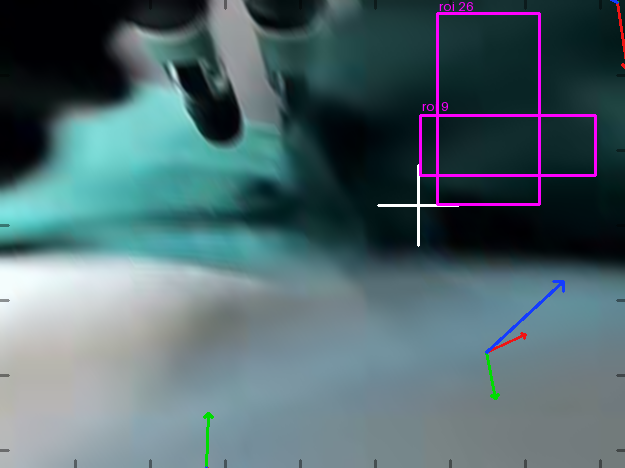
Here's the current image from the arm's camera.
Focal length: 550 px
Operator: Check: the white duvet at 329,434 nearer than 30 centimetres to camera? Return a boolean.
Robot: true
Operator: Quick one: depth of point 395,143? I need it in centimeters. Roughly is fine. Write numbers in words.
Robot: eleven centimetres
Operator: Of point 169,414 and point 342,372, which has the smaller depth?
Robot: point 342,372
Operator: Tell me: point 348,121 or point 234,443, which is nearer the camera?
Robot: point 348,121
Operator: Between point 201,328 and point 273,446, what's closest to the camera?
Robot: point 273,446
